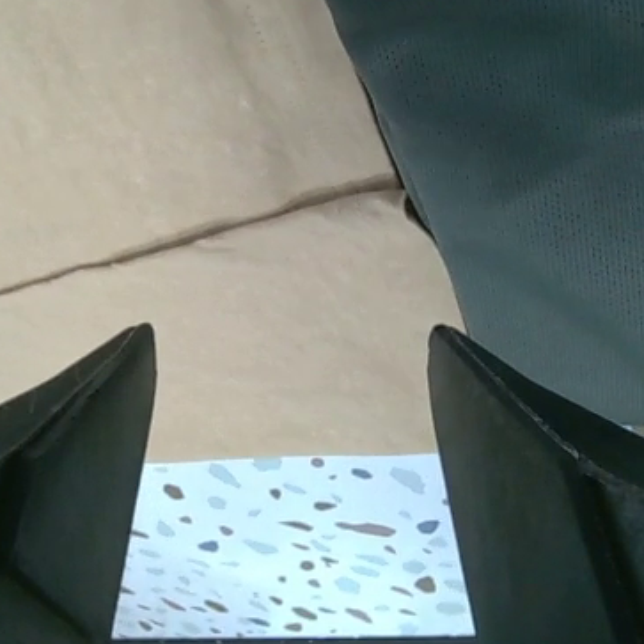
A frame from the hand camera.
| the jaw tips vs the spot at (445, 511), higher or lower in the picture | higher |
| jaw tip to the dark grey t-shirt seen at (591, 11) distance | 8.7 cm |
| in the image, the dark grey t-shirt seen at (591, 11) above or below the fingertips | above |
